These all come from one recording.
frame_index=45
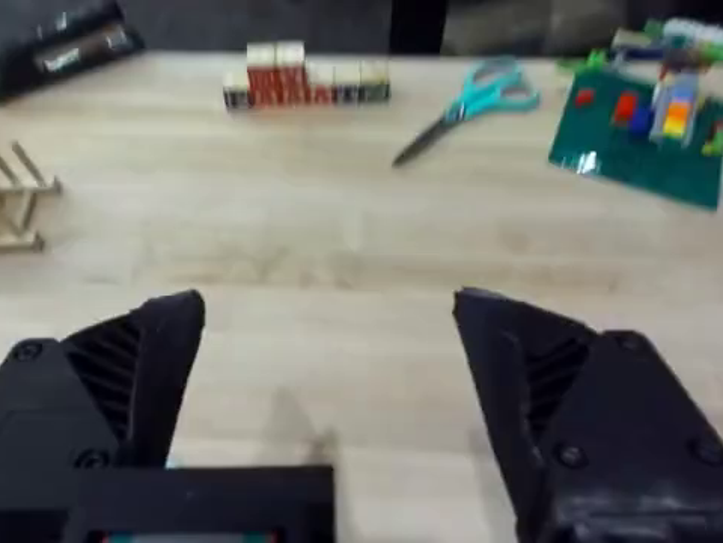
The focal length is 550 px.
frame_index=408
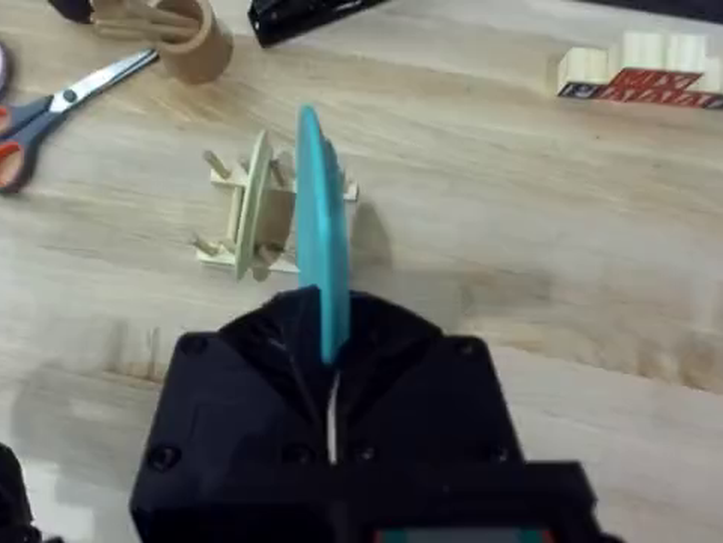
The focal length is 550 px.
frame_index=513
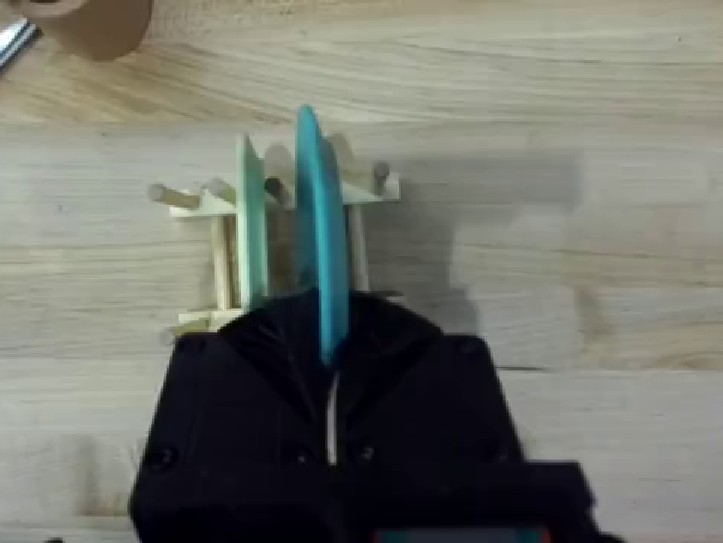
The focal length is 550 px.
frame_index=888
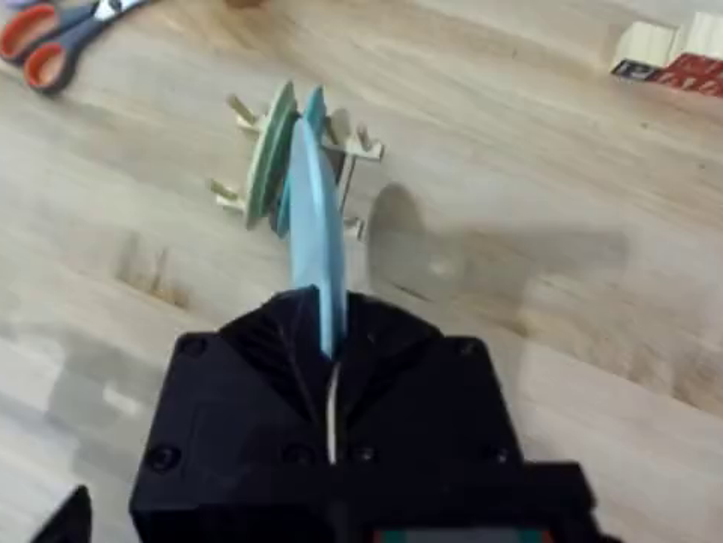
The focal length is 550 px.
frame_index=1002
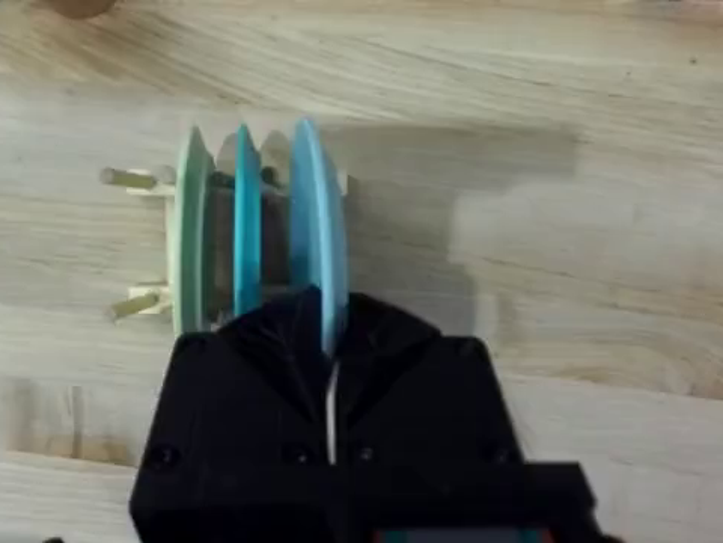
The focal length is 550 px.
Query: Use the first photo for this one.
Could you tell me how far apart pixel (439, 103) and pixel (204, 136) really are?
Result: 25.9 cm
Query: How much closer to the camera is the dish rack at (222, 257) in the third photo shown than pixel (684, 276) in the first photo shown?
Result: 20.4 cm
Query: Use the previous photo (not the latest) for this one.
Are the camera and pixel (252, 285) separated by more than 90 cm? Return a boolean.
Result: False
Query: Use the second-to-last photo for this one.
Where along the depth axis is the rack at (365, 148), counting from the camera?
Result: 45.3 cm
